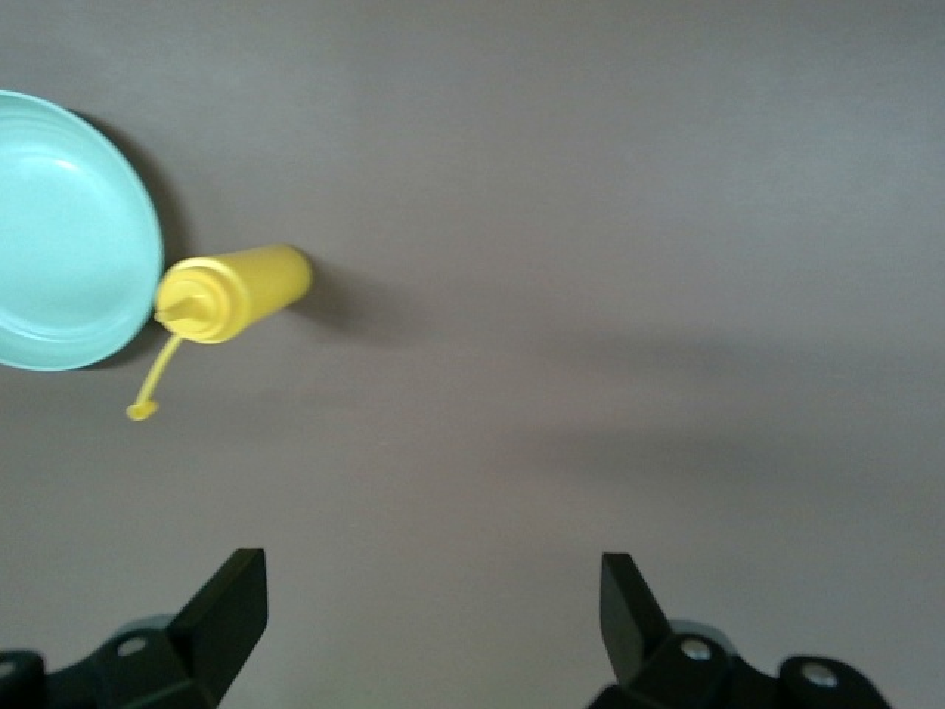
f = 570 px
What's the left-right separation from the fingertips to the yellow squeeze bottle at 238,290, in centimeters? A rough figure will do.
12 to the left
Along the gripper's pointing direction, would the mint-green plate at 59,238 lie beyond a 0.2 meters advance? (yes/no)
Yes.
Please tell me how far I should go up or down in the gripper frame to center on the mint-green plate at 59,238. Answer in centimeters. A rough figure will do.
12 up
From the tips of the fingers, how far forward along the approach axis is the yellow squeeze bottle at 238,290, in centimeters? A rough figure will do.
16
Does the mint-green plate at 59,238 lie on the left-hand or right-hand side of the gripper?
left
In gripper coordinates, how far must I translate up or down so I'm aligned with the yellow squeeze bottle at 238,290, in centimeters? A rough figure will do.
8 up
